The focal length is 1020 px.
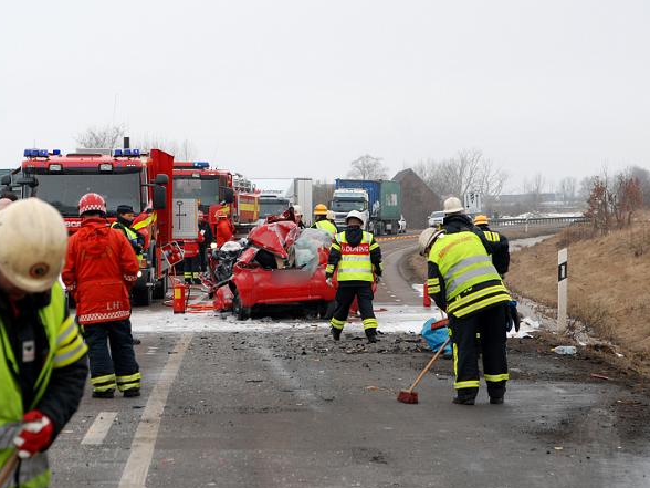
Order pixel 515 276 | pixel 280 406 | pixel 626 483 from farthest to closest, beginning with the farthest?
pixel 515 276
pixel 280 406
pixel 626 483

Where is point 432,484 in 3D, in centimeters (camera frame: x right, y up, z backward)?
(66, -148, -634)

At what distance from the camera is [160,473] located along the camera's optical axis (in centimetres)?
653

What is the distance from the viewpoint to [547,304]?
69.9 feet

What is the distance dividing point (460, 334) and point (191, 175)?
22.0 meters

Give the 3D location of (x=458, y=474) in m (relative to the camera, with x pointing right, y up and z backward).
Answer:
(0.86, -1.48, -6.61)

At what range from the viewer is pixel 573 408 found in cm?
896

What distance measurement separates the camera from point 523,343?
45.9 feet

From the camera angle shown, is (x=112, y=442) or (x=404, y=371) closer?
(x=112, y=442)

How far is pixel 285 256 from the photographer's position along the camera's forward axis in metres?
16.7

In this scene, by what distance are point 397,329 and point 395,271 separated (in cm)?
1668

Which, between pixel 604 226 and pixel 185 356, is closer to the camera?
pixel 185 356

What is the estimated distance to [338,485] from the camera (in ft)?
20.6

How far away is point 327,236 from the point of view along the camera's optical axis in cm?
1709

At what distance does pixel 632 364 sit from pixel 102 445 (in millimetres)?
7349

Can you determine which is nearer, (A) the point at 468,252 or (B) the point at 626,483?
(B) the point at 626,483

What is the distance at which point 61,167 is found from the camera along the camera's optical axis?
1896 cm

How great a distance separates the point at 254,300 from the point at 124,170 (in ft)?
14.0

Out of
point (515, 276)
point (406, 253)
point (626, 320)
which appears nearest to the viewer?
point (626, 320)

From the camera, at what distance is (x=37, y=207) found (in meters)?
3.18

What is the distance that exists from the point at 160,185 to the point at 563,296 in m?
7.89

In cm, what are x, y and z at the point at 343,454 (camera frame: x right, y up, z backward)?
(13, -147, -715)

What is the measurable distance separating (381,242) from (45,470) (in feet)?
179
